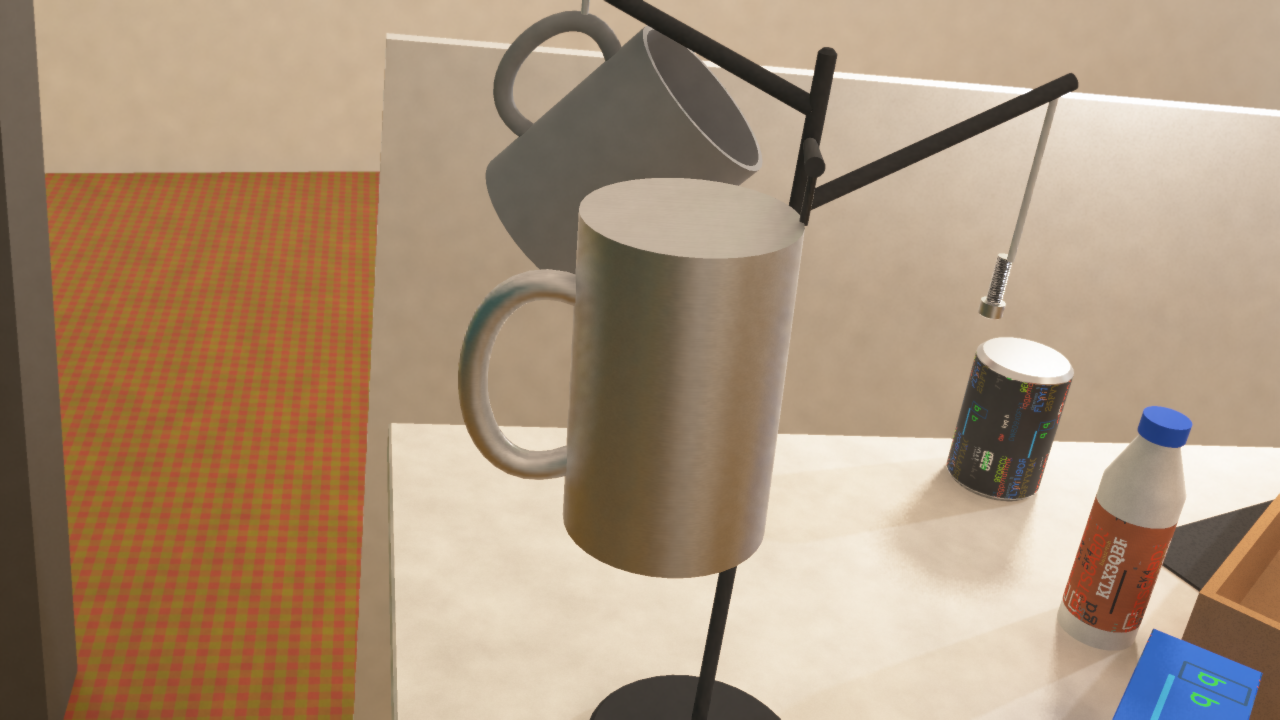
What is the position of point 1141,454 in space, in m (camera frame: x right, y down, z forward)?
(0.315, 0.059, 0.857)

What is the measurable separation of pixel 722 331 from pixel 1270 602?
2.401 feet

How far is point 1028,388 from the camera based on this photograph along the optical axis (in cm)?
101.4

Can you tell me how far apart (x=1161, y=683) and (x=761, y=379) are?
45.0cm

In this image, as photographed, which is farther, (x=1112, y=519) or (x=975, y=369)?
(x=975, y=369)

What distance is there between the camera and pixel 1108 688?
868 mm

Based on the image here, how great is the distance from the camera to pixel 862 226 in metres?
1.342

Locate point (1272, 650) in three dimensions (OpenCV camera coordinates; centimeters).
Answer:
(38.0, 17.4, 81.9)

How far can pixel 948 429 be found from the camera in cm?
147.3

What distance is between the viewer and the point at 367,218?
3409mm

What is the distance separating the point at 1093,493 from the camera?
1092mm

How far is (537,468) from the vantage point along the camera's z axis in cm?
45.7

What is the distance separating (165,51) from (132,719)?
2.086 meters

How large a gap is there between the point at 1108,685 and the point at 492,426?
57.5 centimetres

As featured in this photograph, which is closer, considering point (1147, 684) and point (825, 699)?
point (1147, 684)

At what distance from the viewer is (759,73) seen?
1.976 feet

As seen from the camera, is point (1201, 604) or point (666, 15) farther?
point (1201, 604)
